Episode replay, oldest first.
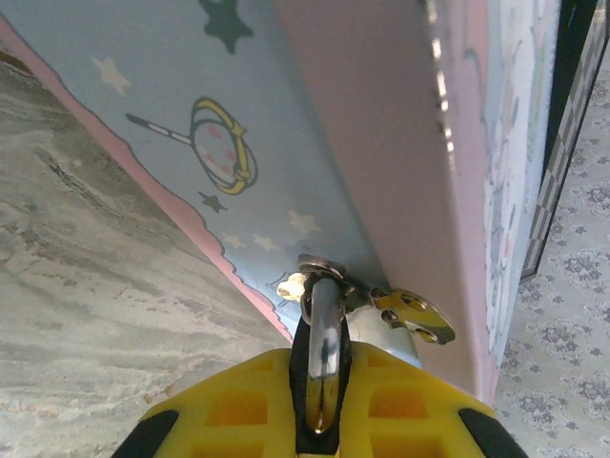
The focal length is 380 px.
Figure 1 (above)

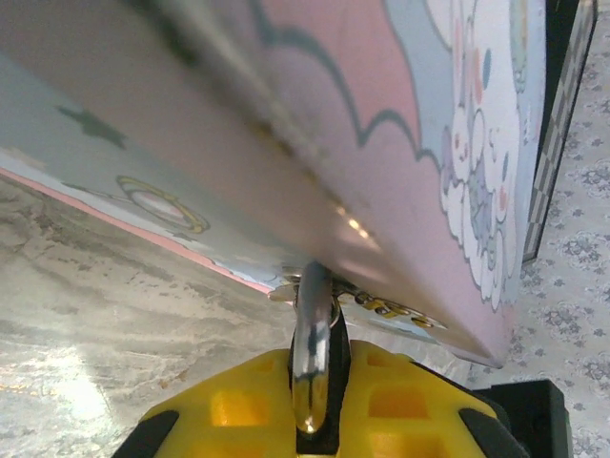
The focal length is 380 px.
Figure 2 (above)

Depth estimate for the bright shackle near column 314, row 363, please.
~65 mm.

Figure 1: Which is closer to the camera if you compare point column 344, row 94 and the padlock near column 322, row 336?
Point column 344, row 94.

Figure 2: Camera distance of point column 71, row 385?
~106 mm.

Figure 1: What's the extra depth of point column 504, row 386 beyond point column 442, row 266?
~535 mm.

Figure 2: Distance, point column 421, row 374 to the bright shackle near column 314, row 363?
~24 mm.

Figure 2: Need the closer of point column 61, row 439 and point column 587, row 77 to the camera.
Point column 61, row 439.

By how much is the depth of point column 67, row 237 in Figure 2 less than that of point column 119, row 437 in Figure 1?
27 mm.

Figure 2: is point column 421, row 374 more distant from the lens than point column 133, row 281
Nope.

